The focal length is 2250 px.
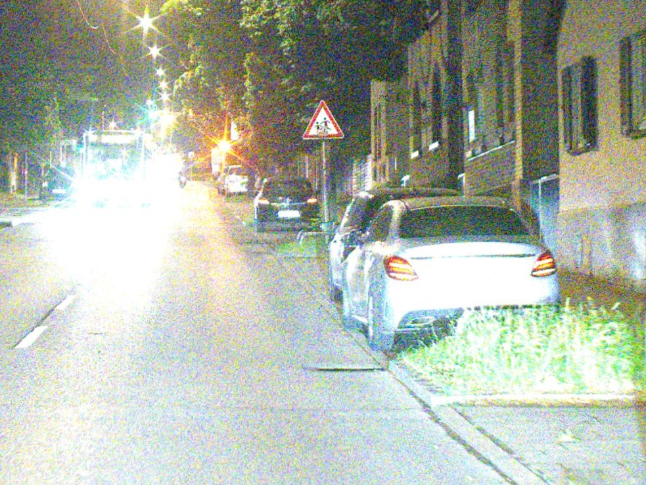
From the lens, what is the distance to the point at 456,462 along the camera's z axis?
42.9 ft

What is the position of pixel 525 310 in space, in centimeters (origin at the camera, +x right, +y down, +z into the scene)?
(185, 62, 2072)

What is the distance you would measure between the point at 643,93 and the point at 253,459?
1834 cm

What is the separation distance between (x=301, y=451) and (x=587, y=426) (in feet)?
7.09

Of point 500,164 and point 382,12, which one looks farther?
point 500,164

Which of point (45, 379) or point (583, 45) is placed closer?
point (45, 379)

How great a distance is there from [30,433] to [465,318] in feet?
24.0

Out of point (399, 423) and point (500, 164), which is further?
point (500, 164)

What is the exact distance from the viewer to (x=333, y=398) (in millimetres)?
16895

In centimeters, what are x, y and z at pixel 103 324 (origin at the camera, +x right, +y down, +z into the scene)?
(-241, 89, 2466)

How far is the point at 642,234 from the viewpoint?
99.8 feet

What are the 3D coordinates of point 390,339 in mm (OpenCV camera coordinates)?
(641, 916, 21397)

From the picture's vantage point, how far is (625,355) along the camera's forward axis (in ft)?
53.5

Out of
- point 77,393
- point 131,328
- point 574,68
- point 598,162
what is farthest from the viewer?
point 574,68

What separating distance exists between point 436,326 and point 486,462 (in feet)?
25.7

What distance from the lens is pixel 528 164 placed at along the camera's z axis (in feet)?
136

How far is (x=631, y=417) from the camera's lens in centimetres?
1514

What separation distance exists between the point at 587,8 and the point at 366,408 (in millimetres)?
19613

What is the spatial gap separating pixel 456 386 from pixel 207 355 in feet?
14.7

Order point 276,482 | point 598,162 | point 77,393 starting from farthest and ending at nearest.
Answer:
point 598,162 → point 77,393 → point 276,482

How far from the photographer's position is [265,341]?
22544mm

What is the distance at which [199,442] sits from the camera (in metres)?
13.9

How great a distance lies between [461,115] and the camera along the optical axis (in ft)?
178
